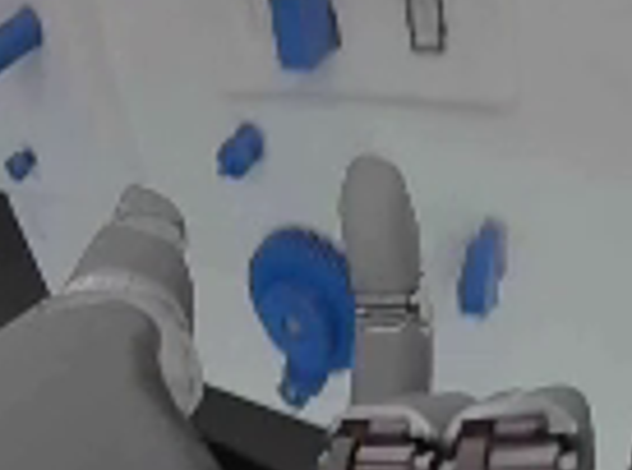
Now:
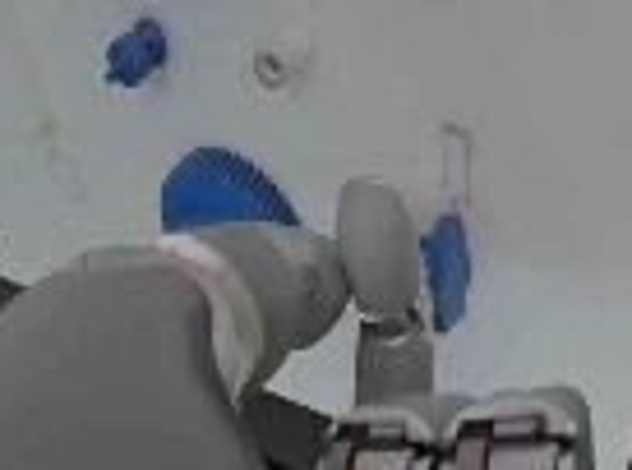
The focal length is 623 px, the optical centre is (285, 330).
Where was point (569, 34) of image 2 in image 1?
[579, 158]
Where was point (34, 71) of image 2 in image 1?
[136, 159]
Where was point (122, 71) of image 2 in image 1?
[230, 167]
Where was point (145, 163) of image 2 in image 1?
[239, 236]
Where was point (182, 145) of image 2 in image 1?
[271, 224]
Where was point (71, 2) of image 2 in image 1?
[179, 107]
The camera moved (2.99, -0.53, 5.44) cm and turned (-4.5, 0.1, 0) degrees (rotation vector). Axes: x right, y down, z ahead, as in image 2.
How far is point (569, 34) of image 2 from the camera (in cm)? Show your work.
In image 1: (579, 158)
Lens distortion: too large to triangulate
Depth ≈ 12.5 cm
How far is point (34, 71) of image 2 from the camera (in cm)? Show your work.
In image 1: (136, 159)
Lens distortion: too large to triangulate
Depth ≈ 24.0 cm
